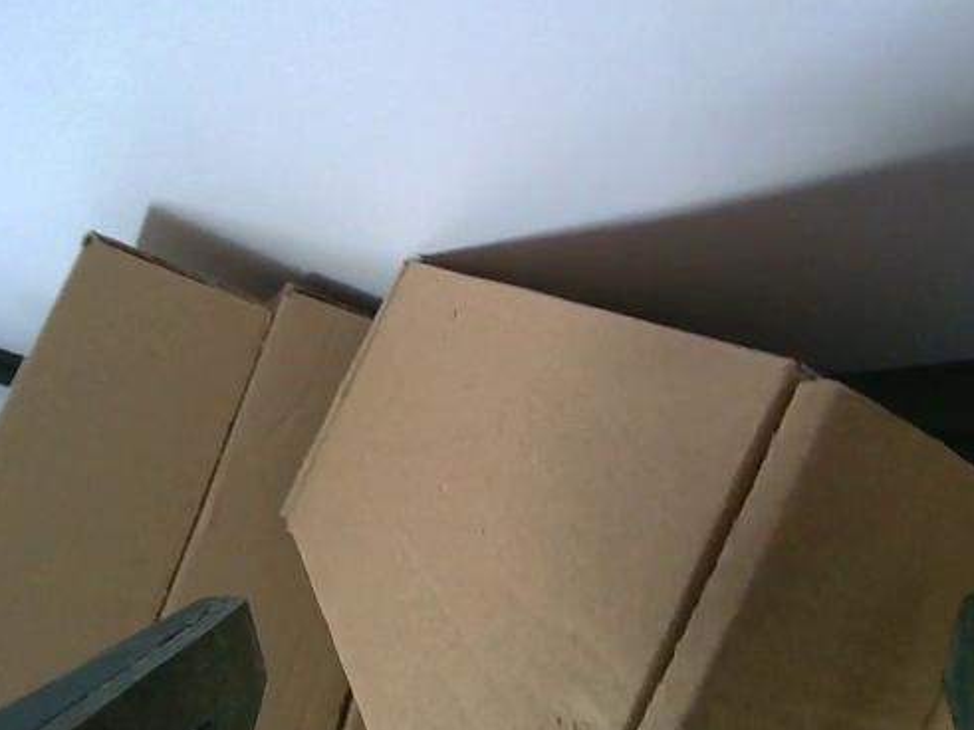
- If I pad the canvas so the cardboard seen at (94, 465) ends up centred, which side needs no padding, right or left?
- Right.
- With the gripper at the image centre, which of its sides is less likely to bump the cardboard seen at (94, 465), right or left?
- Right.
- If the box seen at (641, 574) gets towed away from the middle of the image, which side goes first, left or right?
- Right.
